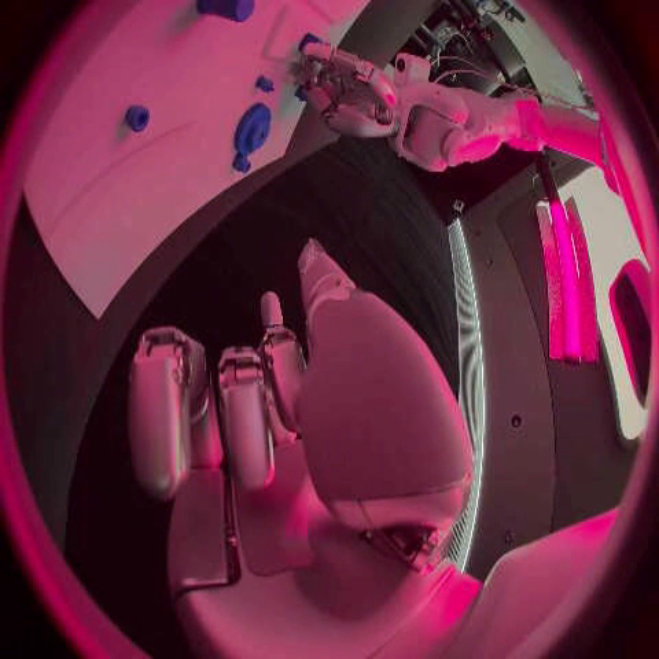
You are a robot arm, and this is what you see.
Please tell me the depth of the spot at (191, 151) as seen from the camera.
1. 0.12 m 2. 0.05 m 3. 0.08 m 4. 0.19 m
1.
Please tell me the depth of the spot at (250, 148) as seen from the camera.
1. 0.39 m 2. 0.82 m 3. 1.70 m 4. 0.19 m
4.
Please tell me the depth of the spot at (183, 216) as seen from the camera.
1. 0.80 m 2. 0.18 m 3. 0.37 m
2.
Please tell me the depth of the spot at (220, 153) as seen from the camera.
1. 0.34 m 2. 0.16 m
2.
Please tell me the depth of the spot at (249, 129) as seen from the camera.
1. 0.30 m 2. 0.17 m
2.
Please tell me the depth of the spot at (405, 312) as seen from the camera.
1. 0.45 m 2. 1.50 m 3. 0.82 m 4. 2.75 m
3.
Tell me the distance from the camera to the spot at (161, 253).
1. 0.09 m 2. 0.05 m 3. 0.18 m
3.
